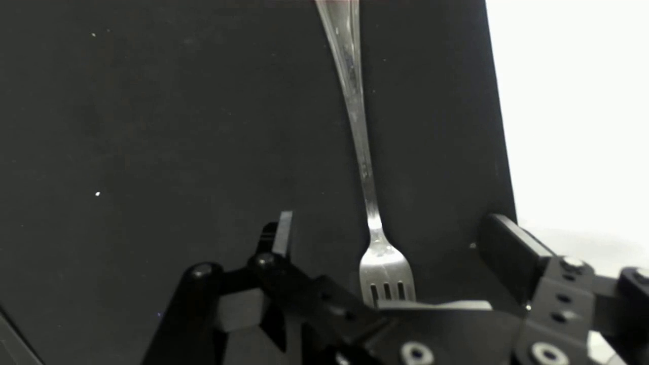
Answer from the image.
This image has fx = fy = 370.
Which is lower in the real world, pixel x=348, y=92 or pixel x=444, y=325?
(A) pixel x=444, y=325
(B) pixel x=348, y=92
B
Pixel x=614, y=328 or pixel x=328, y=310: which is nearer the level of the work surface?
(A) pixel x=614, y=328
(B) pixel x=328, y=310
A
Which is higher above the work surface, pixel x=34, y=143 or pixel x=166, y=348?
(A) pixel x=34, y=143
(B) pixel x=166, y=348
B
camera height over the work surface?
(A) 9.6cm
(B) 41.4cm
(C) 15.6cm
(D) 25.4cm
C
